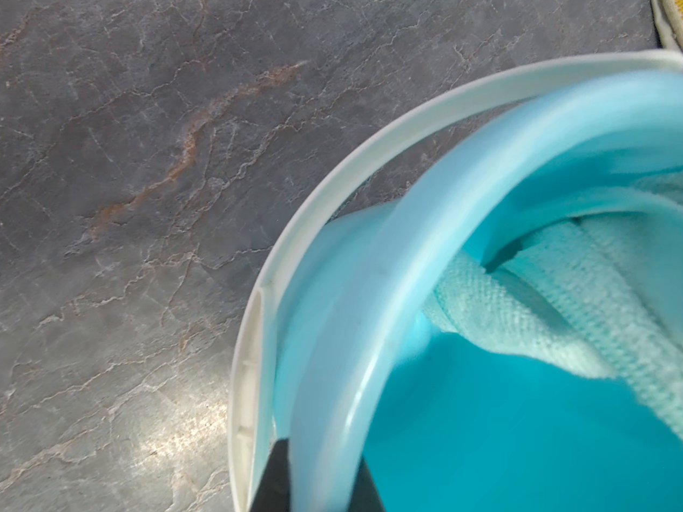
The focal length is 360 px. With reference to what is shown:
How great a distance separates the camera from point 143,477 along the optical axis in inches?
8.64

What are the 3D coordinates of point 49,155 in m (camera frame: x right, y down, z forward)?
(-0.170, -0.054, 0.194)

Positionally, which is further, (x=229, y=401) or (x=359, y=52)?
(x=359, y=52)

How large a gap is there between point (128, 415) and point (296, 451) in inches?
7.80

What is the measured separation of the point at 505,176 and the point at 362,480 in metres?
0.058

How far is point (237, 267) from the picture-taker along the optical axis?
0.782 ft

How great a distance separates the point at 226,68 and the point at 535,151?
220mm

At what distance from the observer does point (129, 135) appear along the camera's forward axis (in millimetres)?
210

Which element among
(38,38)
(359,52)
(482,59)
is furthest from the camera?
(482,59)

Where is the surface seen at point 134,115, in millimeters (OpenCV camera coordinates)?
(-128, -81, 211)

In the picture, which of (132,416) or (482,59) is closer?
(132,416)

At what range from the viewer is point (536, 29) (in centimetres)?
33.2

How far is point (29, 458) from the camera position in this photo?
0.195m

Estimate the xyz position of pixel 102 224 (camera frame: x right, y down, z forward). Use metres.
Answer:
(-0.145, -0.018, 0.206)

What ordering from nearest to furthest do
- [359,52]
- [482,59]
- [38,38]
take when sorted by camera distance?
1. [38,38]
2. [359,52]
3. [482,59]

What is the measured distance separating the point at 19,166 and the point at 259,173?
138mm

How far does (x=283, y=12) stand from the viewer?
0.245 meters

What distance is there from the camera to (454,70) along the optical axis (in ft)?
0.985

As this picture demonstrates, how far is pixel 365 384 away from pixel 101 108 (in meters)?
0.228

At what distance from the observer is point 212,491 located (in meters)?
0.236

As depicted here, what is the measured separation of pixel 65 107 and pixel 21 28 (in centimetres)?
4.4

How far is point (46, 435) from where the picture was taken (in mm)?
198

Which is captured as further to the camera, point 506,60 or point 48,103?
point 506,60
